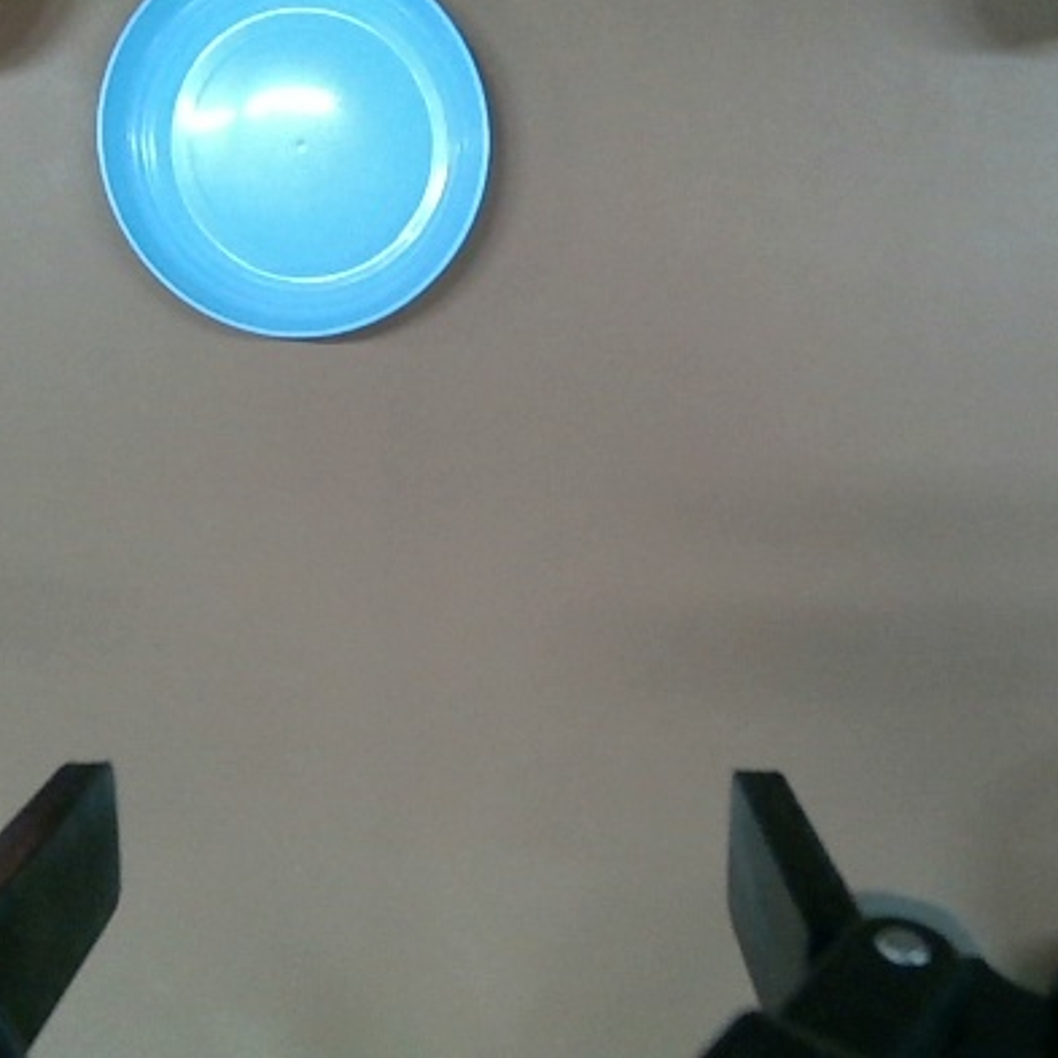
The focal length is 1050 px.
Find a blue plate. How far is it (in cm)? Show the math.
Position in the image: (294, 114)
Edge pixels: (100, 135), (488, 135)
Size in pixels = 488 - 100 = 388 px
Real size ≈ 19.8 cm
Depth = focal length × real size / size in pixels = 1050 × 19.8 / 388 = 53.6 cm
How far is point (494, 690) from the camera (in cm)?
59.7
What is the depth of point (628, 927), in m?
0.620
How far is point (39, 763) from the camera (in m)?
0.607
